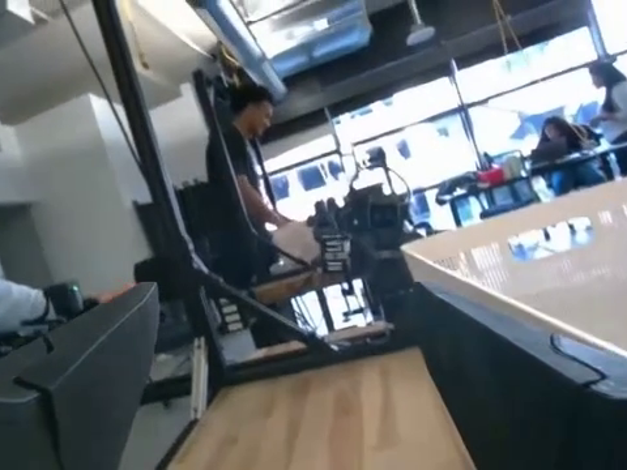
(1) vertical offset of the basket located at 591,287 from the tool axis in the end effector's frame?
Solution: 5.5 in down
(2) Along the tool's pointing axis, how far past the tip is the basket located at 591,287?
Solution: 11.0 in
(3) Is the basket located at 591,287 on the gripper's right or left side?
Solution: right
